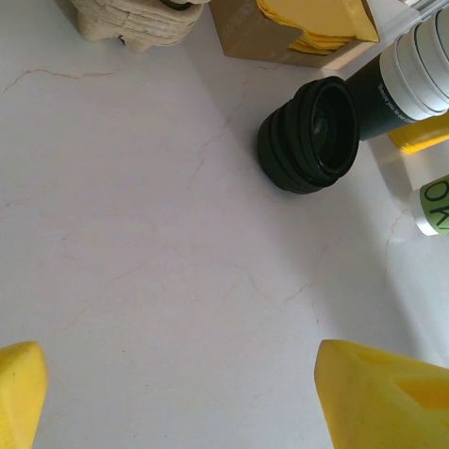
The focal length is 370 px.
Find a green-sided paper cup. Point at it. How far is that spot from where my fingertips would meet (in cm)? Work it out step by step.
Where the fingertips would meet: pixel (180, 360), depth ≈ 9.4 cm
Green-sided paper cup: pixel (442, 207), depth ≈ 43.2 cm
Forward = object depth - fingertip depth = 43.2 - 9.4 = 33.8 cm
Right of the fingertips ≈ 31.4 cm
Down from the fingertips ≈ -5.1 cm
Total distance = √(forward² + right² + down²) = √(33.8² + 31.4² + (-5.1)²) = 46.4 cm
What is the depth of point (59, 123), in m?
0.277
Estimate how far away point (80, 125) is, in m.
0.285
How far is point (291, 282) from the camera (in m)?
0.353
